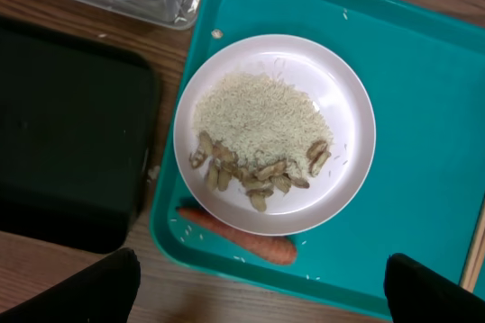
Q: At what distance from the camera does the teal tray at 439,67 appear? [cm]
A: 27.8cm, roughly.
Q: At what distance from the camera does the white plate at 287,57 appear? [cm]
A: 27.0cm, roughly.
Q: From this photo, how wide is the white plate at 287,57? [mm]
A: About 190mm across.
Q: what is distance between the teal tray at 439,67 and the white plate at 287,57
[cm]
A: Approximately 14.7cm.
